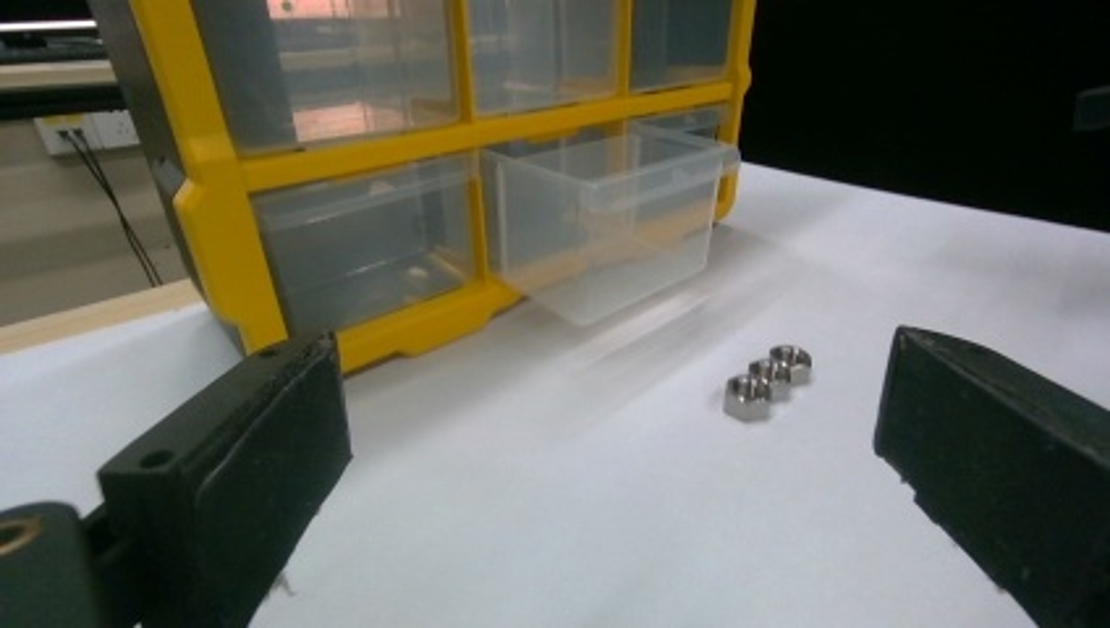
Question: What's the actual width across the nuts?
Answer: 0.9 inches.

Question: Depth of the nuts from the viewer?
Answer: 11.3 inches.

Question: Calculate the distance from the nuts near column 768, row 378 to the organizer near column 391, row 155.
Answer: 8.6 inches.

